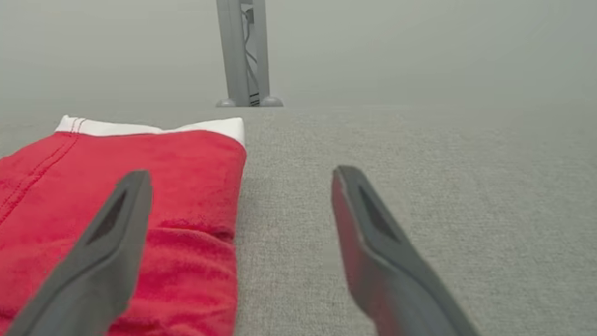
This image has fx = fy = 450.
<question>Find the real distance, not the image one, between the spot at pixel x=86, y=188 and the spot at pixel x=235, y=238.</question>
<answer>Roughly 8.9 centimeters in a straight line.</answer>
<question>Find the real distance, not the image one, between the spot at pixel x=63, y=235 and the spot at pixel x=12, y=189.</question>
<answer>Roughly 4.6 centimeters in a straight line.</answer>
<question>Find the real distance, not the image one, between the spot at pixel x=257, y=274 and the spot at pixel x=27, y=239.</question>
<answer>Roughly 11.5 centimeters in a straight line.</answer>
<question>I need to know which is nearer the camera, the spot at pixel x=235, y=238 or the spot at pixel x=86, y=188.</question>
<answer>The spot at pixel x=86, y=188, it seems.</answer>
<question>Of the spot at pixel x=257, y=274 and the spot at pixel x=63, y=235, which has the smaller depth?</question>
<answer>It looks like the spot at pixel x=63, y=235 is nearer.</answer>
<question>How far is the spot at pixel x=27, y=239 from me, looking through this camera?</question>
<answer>The spot at pixel x=27, y=239 sits about 19.7 centimeters away.</answer>
